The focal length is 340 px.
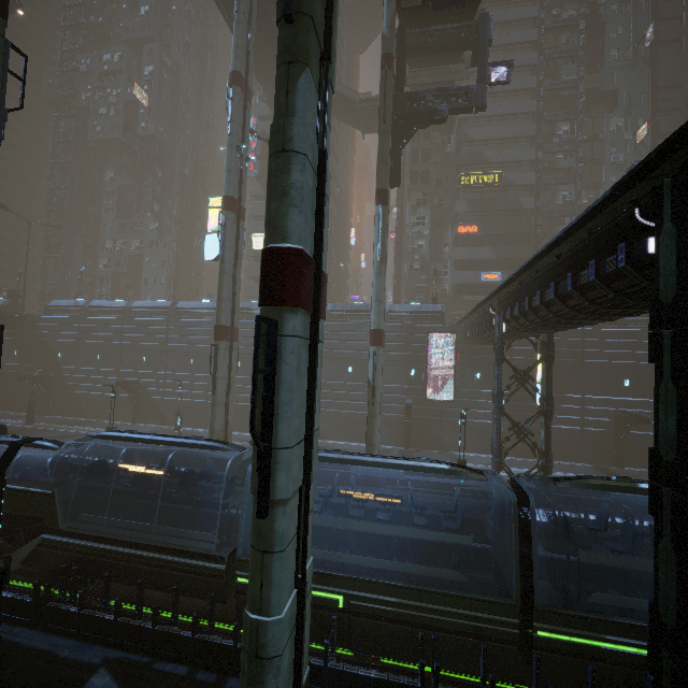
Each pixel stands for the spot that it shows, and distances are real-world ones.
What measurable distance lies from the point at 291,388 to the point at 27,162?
95459 millimetres

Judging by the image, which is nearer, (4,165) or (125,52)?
(125,52)

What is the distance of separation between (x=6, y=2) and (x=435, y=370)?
32386 millimetres

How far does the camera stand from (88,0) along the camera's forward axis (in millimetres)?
58938

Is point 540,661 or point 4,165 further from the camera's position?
point 4,165

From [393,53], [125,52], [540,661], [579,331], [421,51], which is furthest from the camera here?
[125,52]

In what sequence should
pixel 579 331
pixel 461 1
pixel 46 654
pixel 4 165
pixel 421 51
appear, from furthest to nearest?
pixel 4 165 → pixel 579 331 → pixel 421 51 → pixel 461 1 → pixel 46 654

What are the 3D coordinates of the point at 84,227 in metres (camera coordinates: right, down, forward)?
(-45.42, -20.41, 60.19)

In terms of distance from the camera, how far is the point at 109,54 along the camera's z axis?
56.3 meters

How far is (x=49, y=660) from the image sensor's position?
903 centimetres

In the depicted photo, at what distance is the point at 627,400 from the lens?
29.8 m

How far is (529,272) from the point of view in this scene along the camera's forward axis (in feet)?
46.3

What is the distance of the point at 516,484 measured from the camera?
10555mm

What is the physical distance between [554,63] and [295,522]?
6141cm

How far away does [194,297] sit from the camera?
2458 inches

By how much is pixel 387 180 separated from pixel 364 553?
20.5 meters

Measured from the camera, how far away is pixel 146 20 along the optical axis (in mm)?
56969

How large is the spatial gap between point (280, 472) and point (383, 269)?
17586 mm

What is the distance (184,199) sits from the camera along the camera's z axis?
61.3 metres

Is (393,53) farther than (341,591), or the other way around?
(393,53)

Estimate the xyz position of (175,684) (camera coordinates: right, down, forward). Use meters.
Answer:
(-4.18, 8.45, 8.54)

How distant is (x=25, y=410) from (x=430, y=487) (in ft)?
160

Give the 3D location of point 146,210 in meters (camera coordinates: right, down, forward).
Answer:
(-34.80, -23.61, 60.69)
